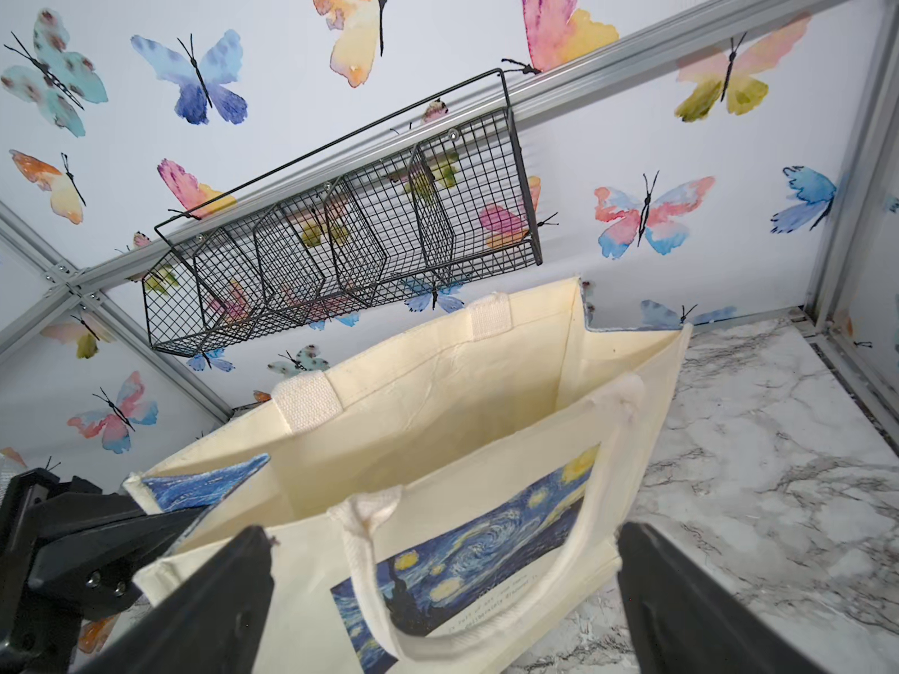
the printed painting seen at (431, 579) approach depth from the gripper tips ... 2.8 inches
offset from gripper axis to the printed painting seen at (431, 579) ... left 0.2 inches / down 4.9 inches
